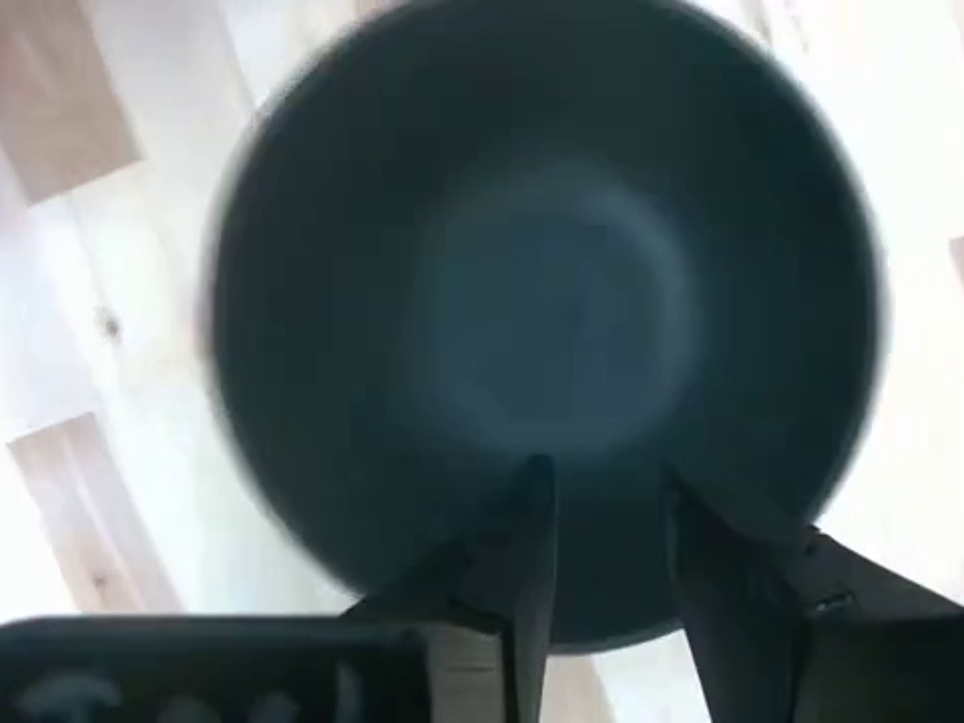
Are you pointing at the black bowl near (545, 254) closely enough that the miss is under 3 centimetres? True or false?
true
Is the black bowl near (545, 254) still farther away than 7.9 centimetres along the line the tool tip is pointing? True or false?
true
